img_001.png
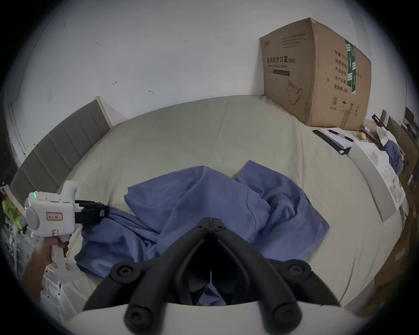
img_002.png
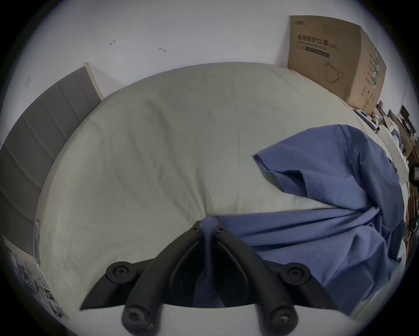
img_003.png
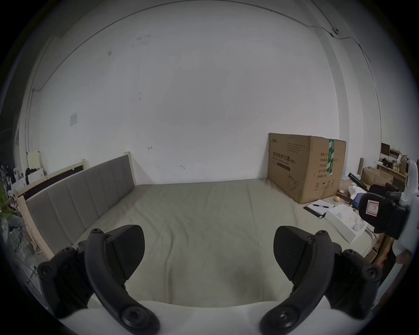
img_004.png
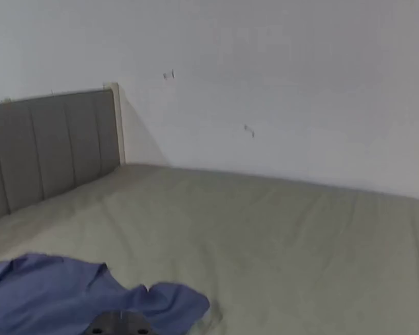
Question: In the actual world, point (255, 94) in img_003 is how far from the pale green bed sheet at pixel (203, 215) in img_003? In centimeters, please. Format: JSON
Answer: {"result_cm": 121.5}

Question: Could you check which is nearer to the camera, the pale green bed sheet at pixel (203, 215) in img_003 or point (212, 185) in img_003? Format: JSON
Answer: {"result": "pale green bed sheet at pixel (203, 215) in img_003"}

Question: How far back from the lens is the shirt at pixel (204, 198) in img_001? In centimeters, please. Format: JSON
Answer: {"result_cm": 19.7}

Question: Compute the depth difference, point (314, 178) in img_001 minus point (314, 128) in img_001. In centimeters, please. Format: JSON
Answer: {"result_cm": -16.4}

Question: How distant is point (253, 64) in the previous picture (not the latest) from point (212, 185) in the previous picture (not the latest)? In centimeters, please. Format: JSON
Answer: {"result_cm": 137.6}

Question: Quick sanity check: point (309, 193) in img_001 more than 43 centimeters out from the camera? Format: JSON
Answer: {"result": false}

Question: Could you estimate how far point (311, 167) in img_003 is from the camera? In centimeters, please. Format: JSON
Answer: {"result_cm": 66.2}

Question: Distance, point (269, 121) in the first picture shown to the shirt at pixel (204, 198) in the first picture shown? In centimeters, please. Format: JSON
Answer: {"result_cm": 44.4}

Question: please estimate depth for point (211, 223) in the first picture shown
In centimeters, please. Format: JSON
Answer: {"result_cm": 9.7}

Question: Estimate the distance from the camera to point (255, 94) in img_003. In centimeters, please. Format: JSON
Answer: {"result_cm": 107.7}

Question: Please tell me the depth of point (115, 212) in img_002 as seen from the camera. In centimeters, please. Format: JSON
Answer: {"result_cm": 12.0}

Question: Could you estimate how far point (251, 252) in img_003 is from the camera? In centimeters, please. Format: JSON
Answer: {"result_cm": 43.6}

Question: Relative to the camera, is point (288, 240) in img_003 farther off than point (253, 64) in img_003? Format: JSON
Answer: {"result": false}

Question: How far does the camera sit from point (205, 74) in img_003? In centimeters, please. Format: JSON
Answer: {"result_cm": 101.0}

